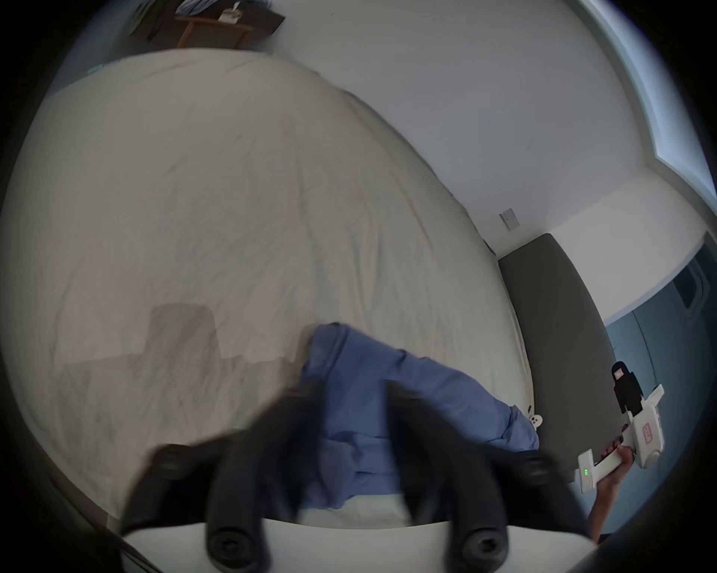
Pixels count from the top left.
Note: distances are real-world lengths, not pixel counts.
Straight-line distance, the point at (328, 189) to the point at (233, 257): 18.9 cm.
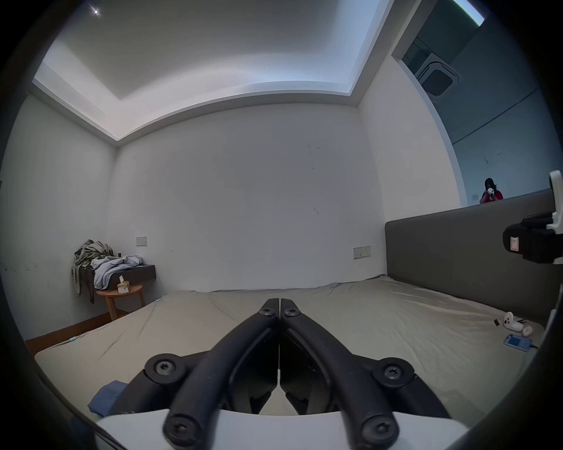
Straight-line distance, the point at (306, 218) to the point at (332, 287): 61.4 cm.
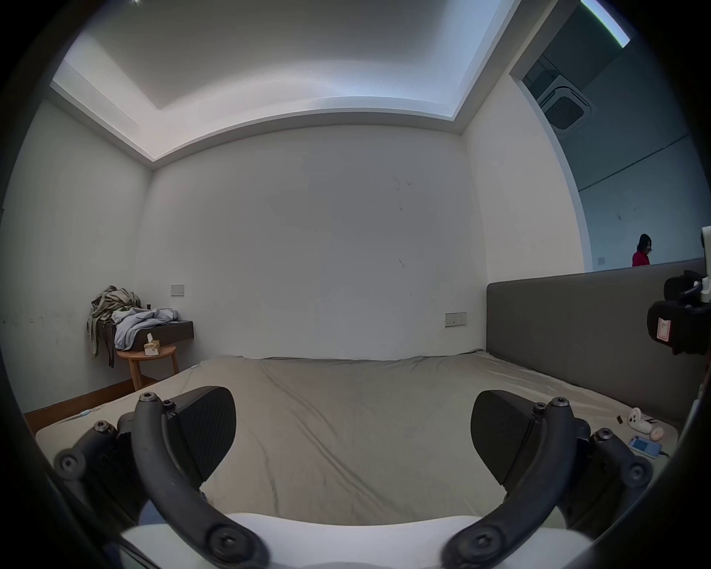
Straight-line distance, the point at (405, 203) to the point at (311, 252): 74.7 cm.
